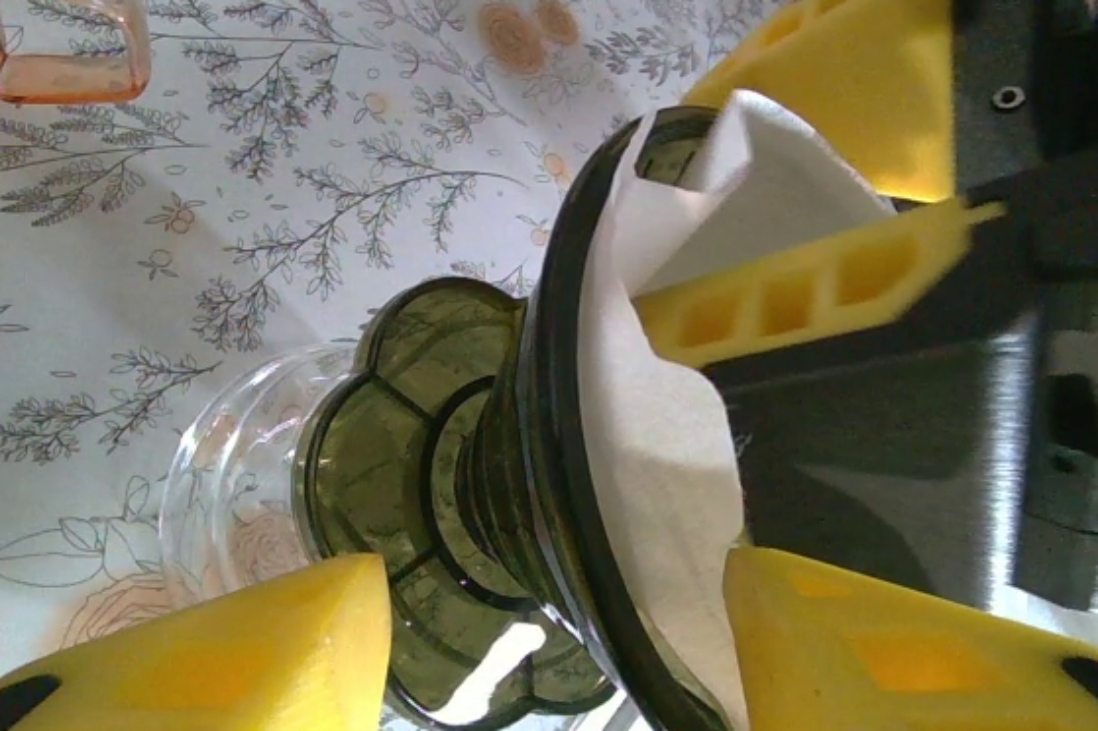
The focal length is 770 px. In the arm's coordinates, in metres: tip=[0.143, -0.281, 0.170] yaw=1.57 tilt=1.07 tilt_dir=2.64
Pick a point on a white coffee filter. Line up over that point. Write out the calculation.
White coffee filter: pixel (692, 423)
Spot straight below the gripper: (555, 585)
Offset right in the picture ~ 0.002 m
Offset up in the picture ~ 0.016 m
Picture right, in the arm's axes = (cos(yaw), sin(yaw)) = (cos(1.57), sin(1.57)) = (0.001, 1.000)
Picture up, in the arm's axes = (-sin(yaw), cos(yaw)) = (-1.000, 0.001)
Move = offset right * picture right + offset up * picture up = 0.002 * (0.001, 1.000) + 0.016 * (-1.000, 0.001) = (-0.016, 0.002) m
New position = tip + move = (0.143, -0.281) + (-0.016, 0.002) = (0.127, -0.279) m
Distance to move = sqrt((-0.016)**2 + 0.002**2) = 0.016 m
Already lined up (within 0.02 m)? 0.016 < 0.02, so yes
